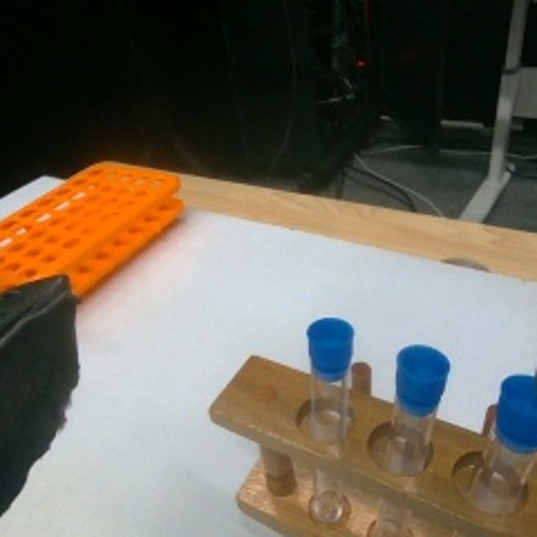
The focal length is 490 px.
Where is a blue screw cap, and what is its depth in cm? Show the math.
Position in the image: (524, 417)
Edges: (526, 377), (526, 450)
Size in pixels = 450 - 377 = 73 px
Physical size ≈ 2.1 cm
Distance = focal length · physical size / size in pixels = 490 · 2.1 / 73 = 14.1 cm
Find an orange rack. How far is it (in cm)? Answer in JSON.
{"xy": [88, 224], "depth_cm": 43.3}
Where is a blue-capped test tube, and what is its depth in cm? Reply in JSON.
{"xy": [332, 330], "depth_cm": 17.2}
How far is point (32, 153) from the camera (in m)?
1.34
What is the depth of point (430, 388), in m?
0.15
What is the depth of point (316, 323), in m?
0.18
